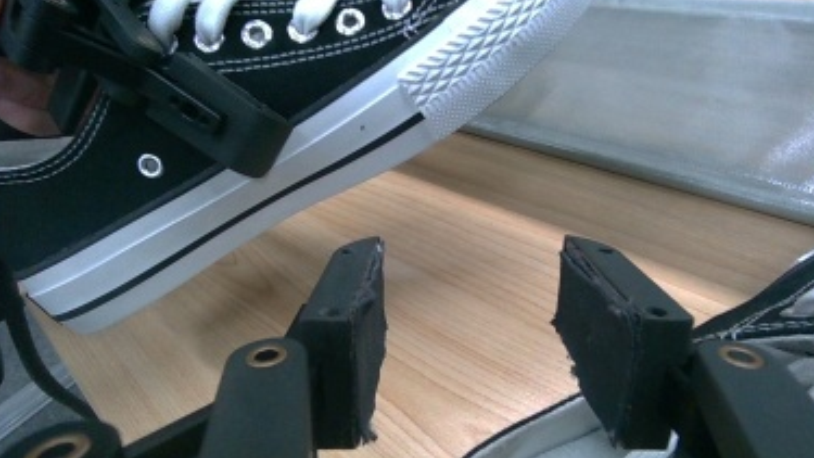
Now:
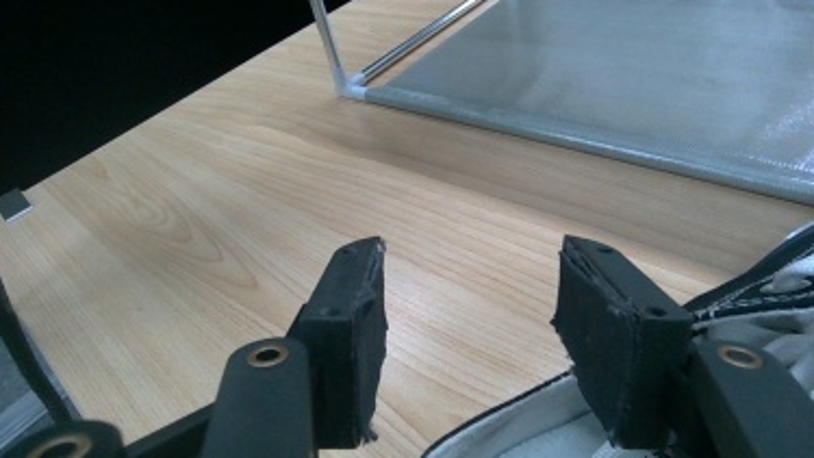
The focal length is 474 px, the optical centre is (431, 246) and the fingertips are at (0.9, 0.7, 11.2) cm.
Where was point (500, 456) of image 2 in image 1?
out of view
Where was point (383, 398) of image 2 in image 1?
[396, 404]
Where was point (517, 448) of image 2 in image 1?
out of view
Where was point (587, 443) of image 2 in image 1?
[602, 457]
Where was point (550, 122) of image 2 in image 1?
[563, 137]
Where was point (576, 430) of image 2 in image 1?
[592, 444]
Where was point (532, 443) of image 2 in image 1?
[550, 455]
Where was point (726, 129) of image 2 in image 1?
[736, 149]
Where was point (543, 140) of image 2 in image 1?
[557, 154]
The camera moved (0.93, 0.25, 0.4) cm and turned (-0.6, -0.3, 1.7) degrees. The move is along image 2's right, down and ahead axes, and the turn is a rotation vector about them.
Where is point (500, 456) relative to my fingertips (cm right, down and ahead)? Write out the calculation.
In image 1: out of view, so can't triangulate
Estimated depth: about 14.9 cm
Right of the camera = (x - centre x) * depth / focal length = (500 - 431) * 14.9 / 474 = 2.2 cm
Down from the camera = (y - centre y) * depth / focal length = (456 - 246) * 14.9 / 474 = 6.6 cm
From the fingertips = (right, down, depth) - fingertips = (2.2, 6.6, 14.9) - (0.9, 0.7, 11.2) = (1.3, 5.9, 3.7) cm
Between the fingers? no
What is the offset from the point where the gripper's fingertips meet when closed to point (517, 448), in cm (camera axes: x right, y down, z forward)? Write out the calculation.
In image 1: out of view, so can't triangulate
Estimated depth: about 15.0 cm
Right of the camera = (x - centre x) * depth / focal length = (517 - 431) * 15.0 / 474 = 2.7 cm
Down from the camera = (y - centre y) * depth / focal length = (448 - 246) * 15.0 / 474 = 6.4 cm
From the fingertips = (right, down, depth) - fingertips = (2.7, 6.4, 15.0) - (0.9, 0.7, 11.2) = (1.8, 5.7, 3.8) cm
Between the fingers? no
